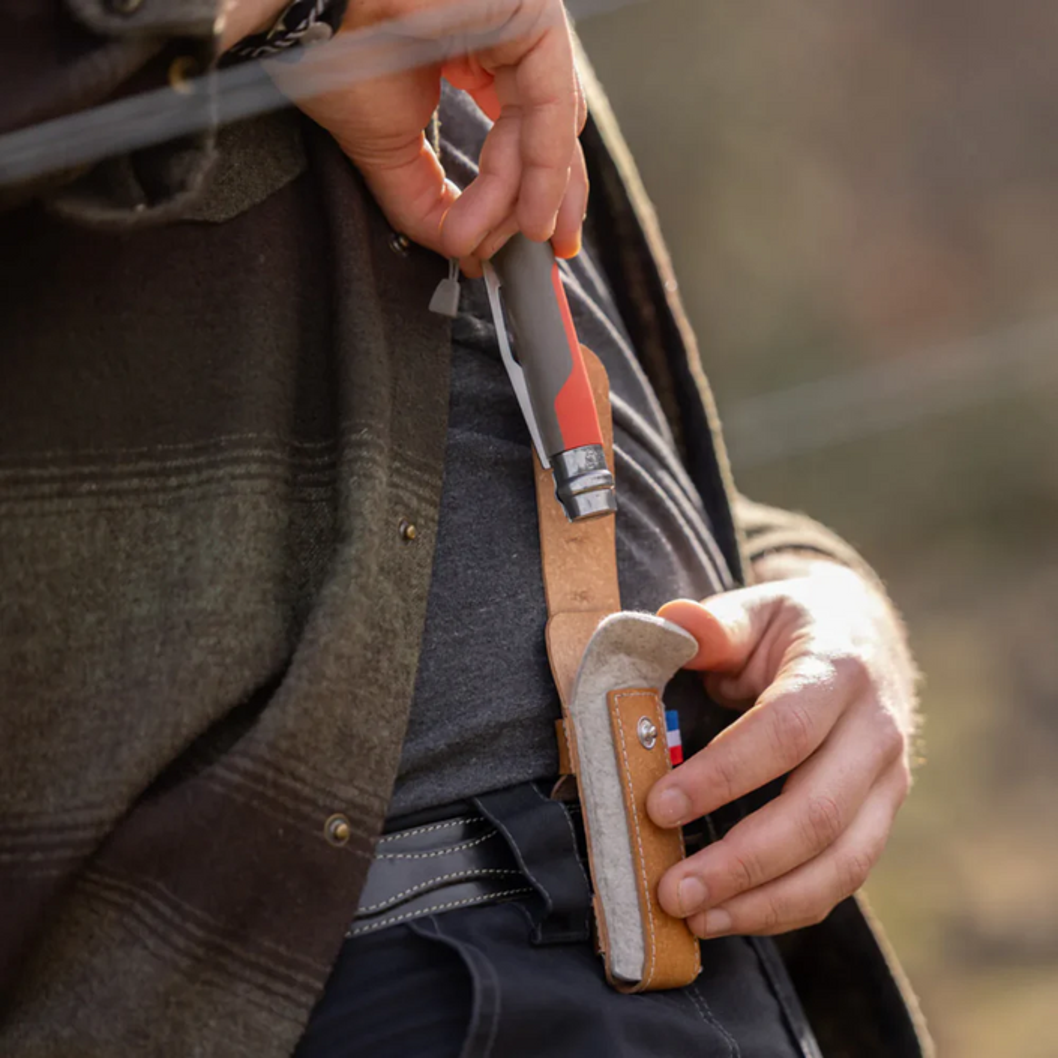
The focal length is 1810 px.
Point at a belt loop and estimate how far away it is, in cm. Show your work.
Position in the image: (544, 859)
Endpoints: (512, 787), (580, 940)
Size in the image = √((580 − 512)² + (940 − 787)²) = 167 px
True size ≈ 5.4 cm
Depth = focal length × true size ÷ size in the image = 1810 × 5.4 ÷ 167 = 58.5 cm
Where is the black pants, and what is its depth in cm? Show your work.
Position in the image: (541, 980)
Endpoints: (338, 967), (793, 994)
Size in the image = √((793 − 338)² + (994 − 967)²) = 456 px
True size ≈ 14.1 cm
Depth = focal length × true size ÷ size in the image = 1810 × 14.1 ÷ 456 = 56.0 cm
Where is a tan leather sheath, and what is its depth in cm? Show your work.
Position in the image: (637, 767)
Endpoints: (587, 353), (664, 988)
Size in the image = √((664 − 587)² + (988 − 353)²) = 640 px
True size ≈ 21.4 cm
Depth = focal length × true size ÷ size in the image = 1810 × 21.4 ÷ 640 = 60.5 cm
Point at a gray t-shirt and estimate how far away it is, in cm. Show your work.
Position in the image: (498, 541)
Endpoints: (474, 108), (498, 787)
Size in the image = √((498 − 474)² + (787 − 108)²) = 679 px
True size ≈ 23.1 cm
Depth = focal length × true size ÷ size in the image = 1810 × 23.1 ÷ 679 = 61.6 cm
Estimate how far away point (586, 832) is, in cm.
58.7
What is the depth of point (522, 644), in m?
0.60
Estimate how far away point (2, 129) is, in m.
0.47
